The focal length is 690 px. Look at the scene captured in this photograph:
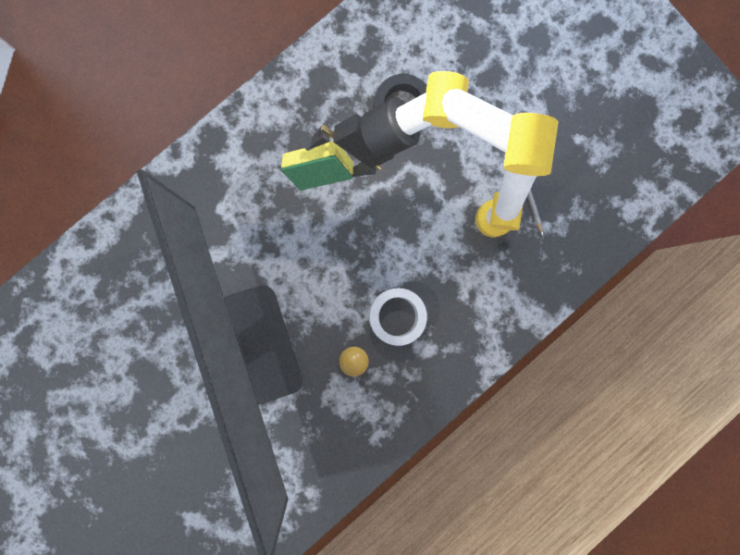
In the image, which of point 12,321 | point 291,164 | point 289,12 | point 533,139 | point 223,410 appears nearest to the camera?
point 533,139

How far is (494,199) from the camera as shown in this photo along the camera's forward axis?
1.278m

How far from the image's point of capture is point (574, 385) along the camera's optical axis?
1811 mm

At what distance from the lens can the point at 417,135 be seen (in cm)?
100.6

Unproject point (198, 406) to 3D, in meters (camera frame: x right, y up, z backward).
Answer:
(-0.334, -0.251, -1.351)

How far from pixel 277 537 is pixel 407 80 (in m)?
0.860

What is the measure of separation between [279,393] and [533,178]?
683 mm

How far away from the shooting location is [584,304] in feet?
7.639

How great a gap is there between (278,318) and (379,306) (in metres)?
0.200

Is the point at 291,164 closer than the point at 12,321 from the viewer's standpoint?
Yes

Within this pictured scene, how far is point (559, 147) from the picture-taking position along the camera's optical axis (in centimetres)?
140.8

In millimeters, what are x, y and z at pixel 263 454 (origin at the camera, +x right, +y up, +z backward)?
(-173, -287, -1127)

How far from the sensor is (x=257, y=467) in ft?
3.423

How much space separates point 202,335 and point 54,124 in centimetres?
165.2

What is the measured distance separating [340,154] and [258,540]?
56.6 cm

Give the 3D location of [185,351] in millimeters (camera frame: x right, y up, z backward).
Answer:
(-360, -145, -1355)

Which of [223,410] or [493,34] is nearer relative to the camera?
[223,410]

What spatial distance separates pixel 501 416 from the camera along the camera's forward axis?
204.3 centimetres

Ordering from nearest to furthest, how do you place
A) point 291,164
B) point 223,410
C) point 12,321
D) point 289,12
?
1. point 223,410
2. point 291,164
3. point 12,321
4. point 289,12

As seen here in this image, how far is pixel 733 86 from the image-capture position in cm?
143.0

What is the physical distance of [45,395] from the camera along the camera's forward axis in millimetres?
1339

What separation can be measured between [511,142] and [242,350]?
2.401ft
